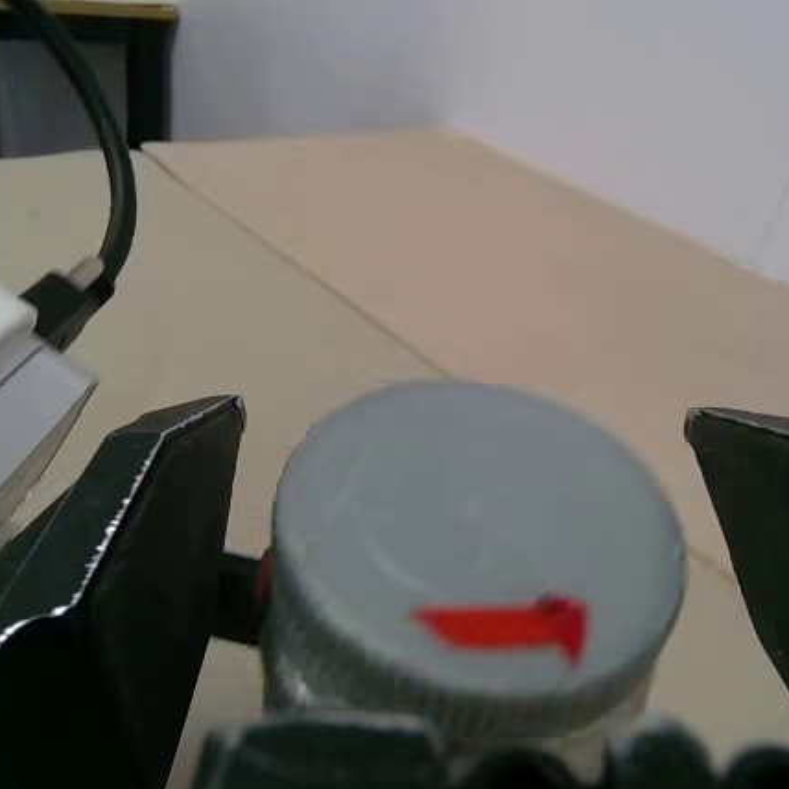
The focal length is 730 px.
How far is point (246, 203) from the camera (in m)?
0.564
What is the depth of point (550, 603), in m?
0.064
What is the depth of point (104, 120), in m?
0.168
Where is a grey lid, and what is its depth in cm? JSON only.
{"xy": [471, 566], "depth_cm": 6.6}
